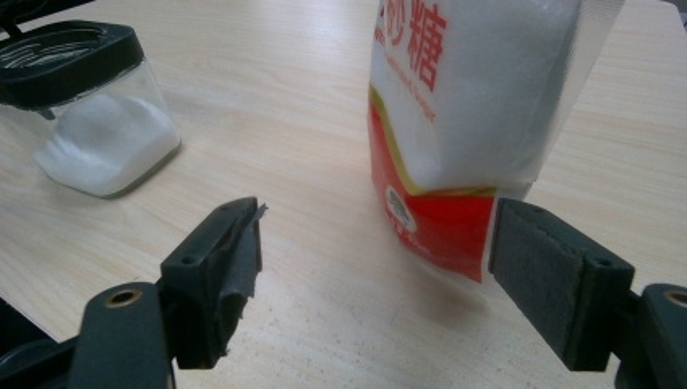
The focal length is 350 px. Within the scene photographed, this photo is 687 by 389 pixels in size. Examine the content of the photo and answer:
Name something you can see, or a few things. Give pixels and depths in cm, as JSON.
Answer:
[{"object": "jar", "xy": [104, 138], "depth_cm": 20.9}, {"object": "pouch", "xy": [470, 98], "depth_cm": 9.3}]

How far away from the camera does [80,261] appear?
0.19 meters

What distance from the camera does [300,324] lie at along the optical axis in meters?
0.16

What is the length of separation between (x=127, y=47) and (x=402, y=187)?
178 millimetres

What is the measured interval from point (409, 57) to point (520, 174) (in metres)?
0.05

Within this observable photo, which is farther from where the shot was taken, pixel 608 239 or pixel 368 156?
pixel 368 156

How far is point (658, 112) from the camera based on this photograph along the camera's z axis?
0.25m

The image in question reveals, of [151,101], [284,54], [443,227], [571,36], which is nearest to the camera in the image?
[571,36]

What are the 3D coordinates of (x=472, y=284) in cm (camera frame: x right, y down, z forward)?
(6.1, 4.2, 16.5)

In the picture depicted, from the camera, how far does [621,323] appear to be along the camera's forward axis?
0.07 metres

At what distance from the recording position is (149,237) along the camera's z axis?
200 millimetres

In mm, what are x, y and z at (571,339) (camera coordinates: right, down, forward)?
(46, 29, 70)

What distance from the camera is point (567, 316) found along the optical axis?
7.0 cm

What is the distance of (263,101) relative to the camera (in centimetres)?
30.2

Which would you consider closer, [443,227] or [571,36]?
[571,36]

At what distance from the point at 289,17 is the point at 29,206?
0.35 m

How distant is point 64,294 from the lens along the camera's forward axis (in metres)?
0.18

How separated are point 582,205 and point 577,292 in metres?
0.16
